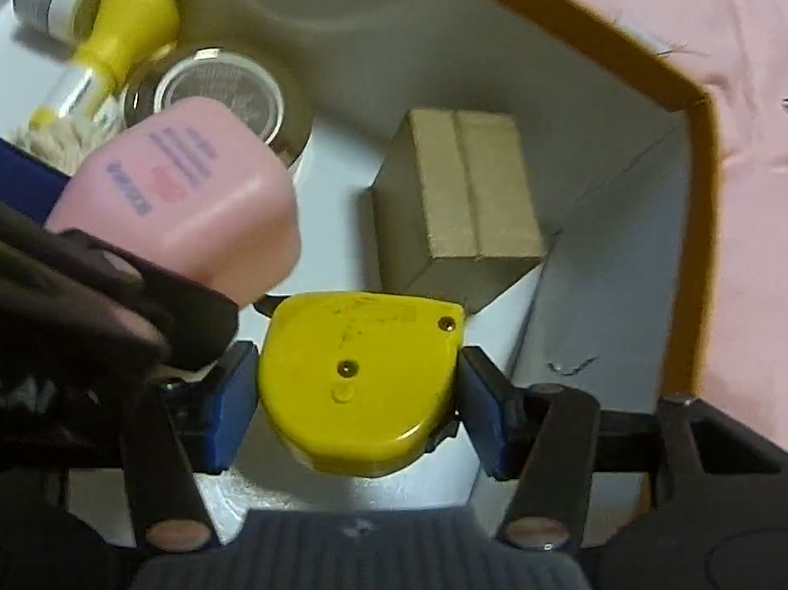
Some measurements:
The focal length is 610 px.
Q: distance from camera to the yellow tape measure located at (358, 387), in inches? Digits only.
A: 5.0
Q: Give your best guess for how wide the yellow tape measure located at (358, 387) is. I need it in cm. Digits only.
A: 4.2
